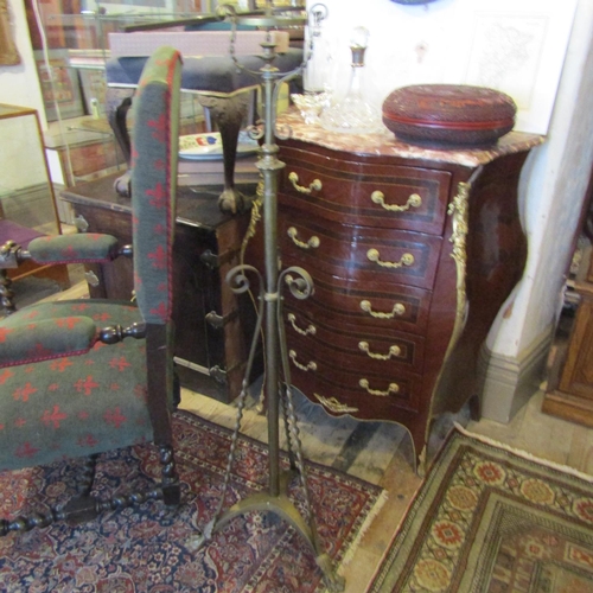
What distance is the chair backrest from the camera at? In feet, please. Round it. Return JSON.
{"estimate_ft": 6}
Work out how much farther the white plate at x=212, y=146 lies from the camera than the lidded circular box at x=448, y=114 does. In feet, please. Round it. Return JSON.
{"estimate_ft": 3}
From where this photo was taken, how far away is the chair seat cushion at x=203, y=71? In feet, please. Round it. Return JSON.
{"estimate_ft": 8}
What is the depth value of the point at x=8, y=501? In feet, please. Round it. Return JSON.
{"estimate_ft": 8}
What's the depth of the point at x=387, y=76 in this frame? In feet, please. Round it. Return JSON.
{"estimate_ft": 8}
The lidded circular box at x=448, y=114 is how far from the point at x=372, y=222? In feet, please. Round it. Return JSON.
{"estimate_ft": 1}
